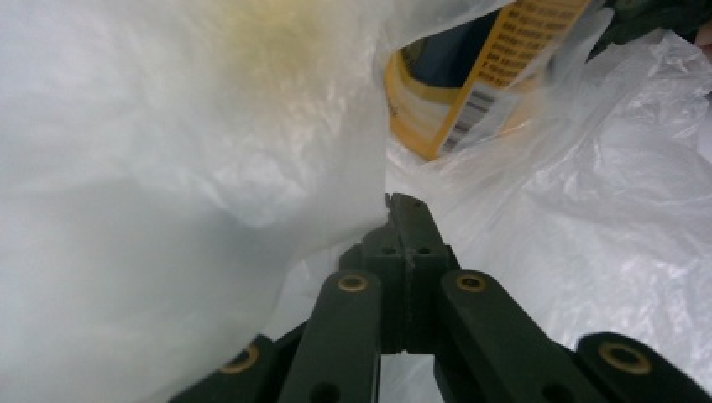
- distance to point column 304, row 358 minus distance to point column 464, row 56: -6.3 centimetres.
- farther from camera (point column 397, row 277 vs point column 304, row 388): Point column 397, row 277.
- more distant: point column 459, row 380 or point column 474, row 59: Point column 474, row 59.
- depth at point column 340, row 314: 6.0 centimetres.
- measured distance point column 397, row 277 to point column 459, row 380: 2.2 centimetres.
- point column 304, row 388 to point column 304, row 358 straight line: 0.5 centimetres.
